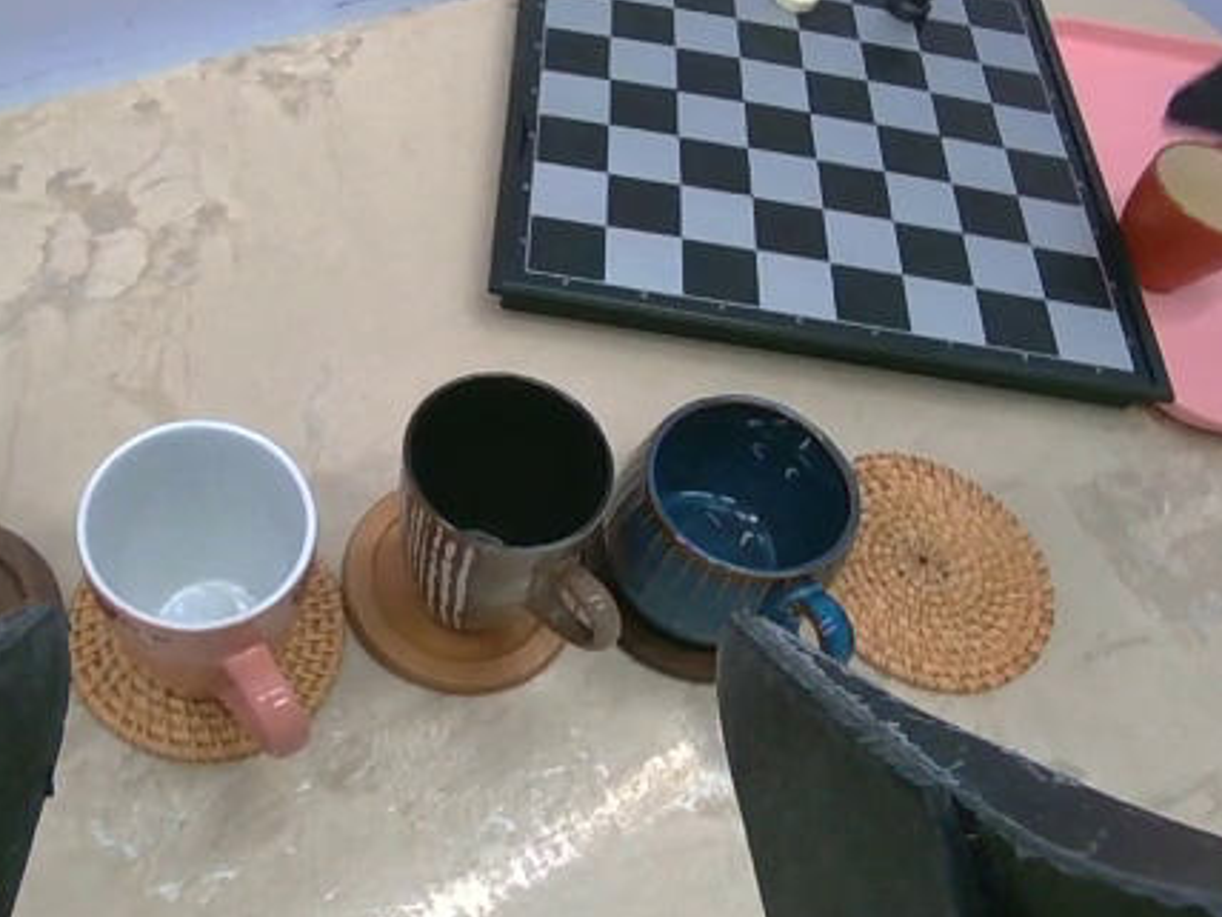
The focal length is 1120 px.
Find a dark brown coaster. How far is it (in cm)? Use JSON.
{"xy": [18, 575], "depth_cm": 39.9}
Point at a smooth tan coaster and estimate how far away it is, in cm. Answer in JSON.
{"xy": [449, 661], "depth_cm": 40.2}
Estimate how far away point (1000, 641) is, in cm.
43.8
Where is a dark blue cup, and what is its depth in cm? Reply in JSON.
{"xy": [735, 504], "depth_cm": 44.1}
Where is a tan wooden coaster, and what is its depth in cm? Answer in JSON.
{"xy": [943, 589], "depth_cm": 44.6}
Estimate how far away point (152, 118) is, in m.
0.546
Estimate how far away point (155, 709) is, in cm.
38.0
